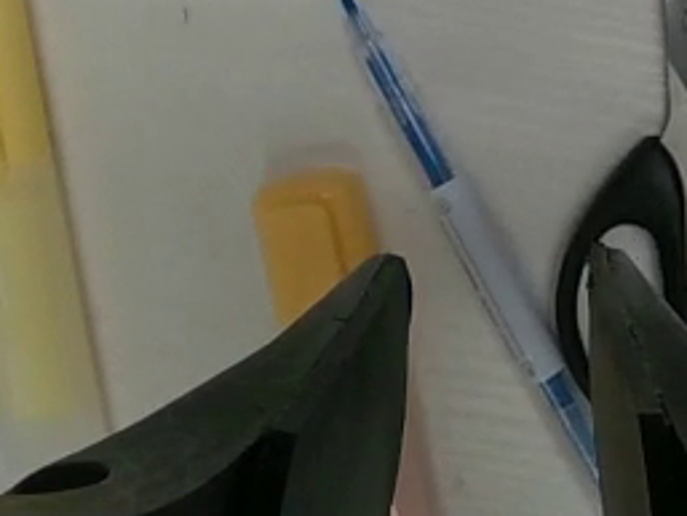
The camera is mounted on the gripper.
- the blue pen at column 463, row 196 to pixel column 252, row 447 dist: 14.9 centimeters
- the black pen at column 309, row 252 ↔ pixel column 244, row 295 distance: not in the image
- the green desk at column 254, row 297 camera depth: can't see any green desk
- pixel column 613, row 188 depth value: 21.7 centimeters
